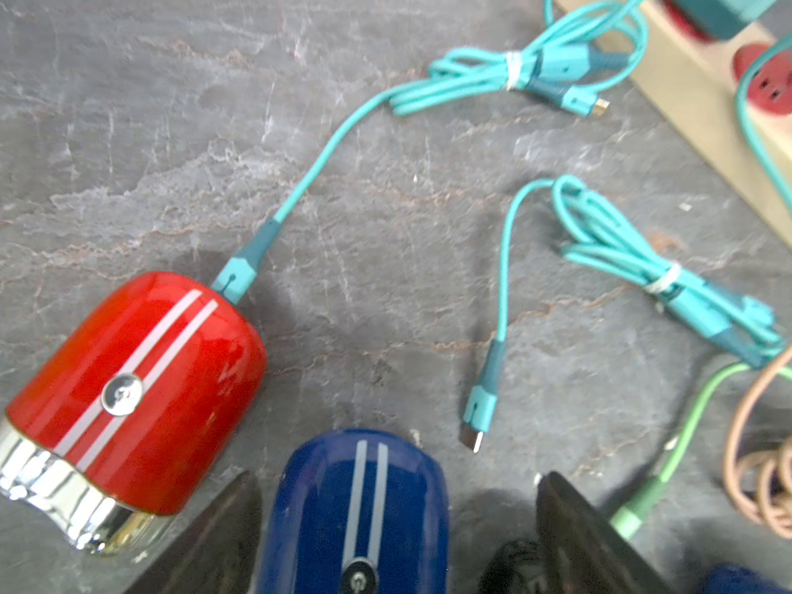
(1) The direction from the red shaver located at <137, 389> to the blue shaver located at <361, 514> in the image: down or up?
Solution: down
(2) Across the image, toward the blue shaver located at <361, 514>, which way does the red shaver located at <137, 389> need to go? Left or right?
Solution: right
